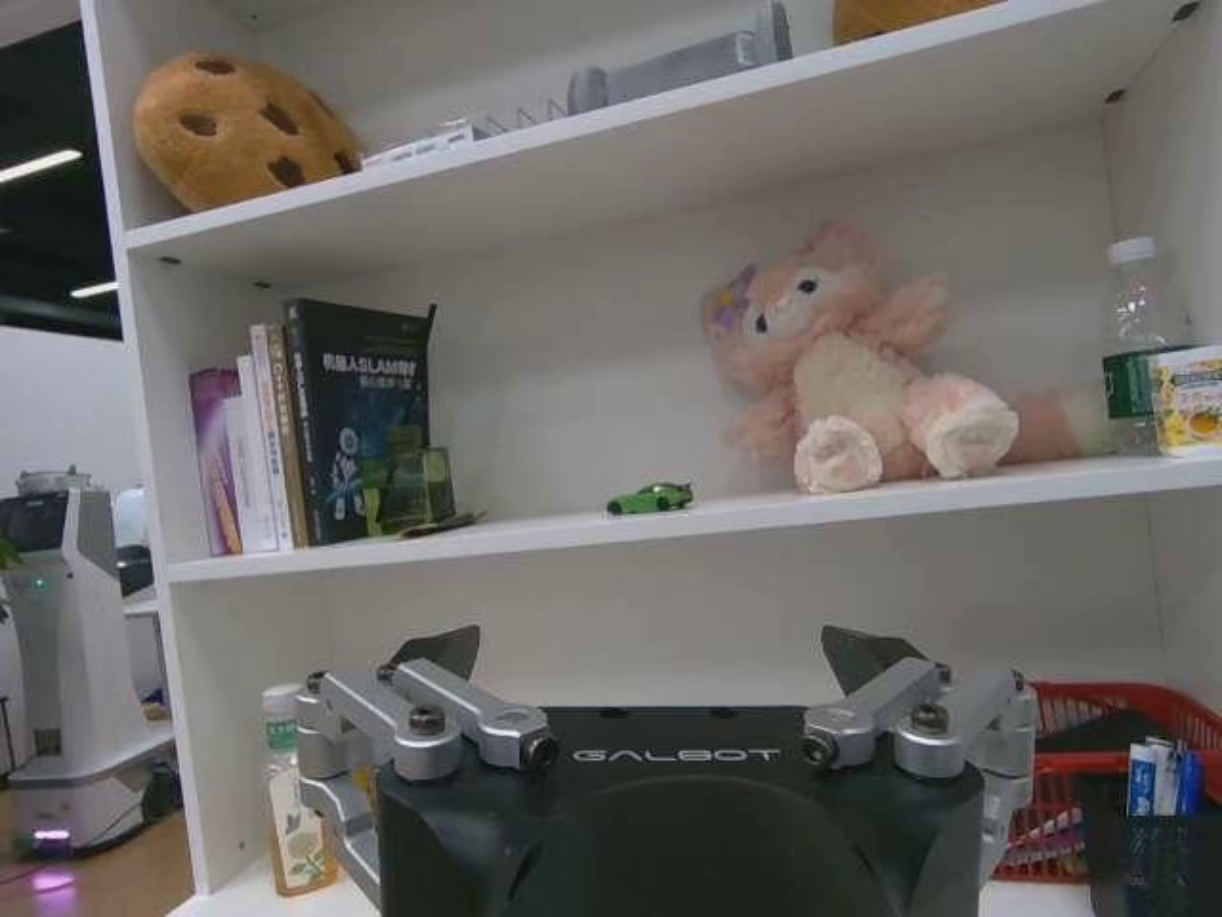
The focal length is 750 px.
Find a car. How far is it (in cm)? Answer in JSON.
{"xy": [648, 497], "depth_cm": 67.5}
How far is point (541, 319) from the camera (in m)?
0.898
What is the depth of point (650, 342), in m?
0.862
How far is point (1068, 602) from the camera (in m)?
0.755
